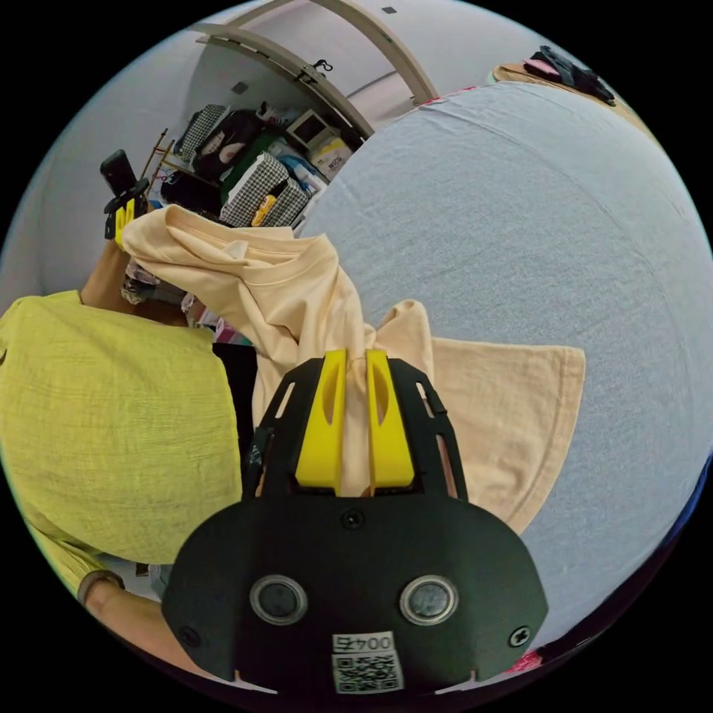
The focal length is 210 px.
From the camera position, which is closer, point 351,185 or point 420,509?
point 420,509

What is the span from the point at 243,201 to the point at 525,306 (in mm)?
1834

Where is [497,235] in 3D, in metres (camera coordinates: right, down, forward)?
(0.257, -0.227, 0.279)

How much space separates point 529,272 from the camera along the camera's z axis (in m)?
0.25

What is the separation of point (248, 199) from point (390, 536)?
188.2 centimetres

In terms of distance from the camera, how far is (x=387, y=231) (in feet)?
1.33

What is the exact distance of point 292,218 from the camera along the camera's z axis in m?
1.29

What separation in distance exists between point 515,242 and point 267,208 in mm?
1605

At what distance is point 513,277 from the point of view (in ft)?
0.81

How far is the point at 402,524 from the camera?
0.04 meters

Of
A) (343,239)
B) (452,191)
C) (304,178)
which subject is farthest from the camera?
(304,178)

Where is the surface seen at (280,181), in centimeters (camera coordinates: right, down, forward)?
(-56.4, -134.0, 112.8)

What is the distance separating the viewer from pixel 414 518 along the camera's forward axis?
0.04 metres

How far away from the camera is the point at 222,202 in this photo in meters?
1.36

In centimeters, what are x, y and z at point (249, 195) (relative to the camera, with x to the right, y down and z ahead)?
(-80.6, -125.1, 113.3)

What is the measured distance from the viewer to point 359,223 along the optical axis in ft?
1.47

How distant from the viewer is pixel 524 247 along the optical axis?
253 mm

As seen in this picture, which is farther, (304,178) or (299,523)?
(304,178)

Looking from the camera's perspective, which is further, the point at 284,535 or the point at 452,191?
the point at 452,191

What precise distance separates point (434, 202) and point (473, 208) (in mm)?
88

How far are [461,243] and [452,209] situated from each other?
94 mm

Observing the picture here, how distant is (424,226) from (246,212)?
1572 mm

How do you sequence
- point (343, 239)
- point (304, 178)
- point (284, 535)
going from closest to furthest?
point (284, 535) < point (343, 239) < point (304, 178)
